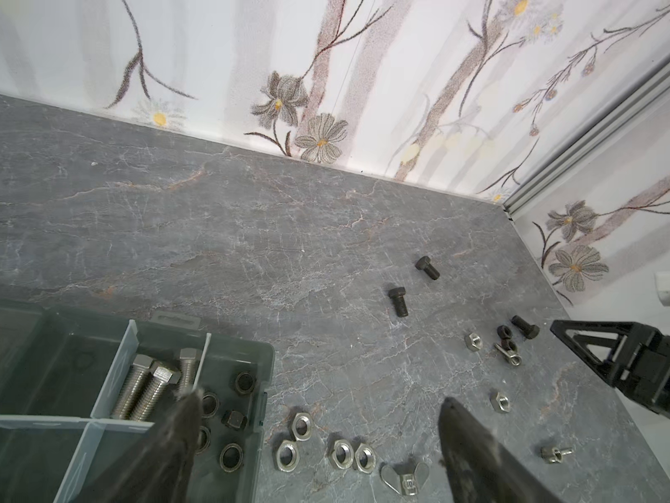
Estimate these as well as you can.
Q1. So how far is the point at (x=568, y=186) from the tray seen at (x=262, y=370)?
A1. 82.8 centimetres

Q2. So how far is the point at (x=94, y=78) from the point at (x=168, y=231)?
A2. 25.8 centimetres

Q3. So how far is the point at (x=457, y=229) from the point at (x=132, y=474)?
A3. 65.8 centimetres

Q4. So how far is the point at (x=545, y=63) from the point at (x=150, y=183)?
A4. 70.7 centimetres

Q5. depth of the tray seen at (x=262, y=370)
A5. 28.9 centimetres

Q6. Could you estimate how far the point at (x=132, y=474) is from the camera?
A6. 6.0 centimetres

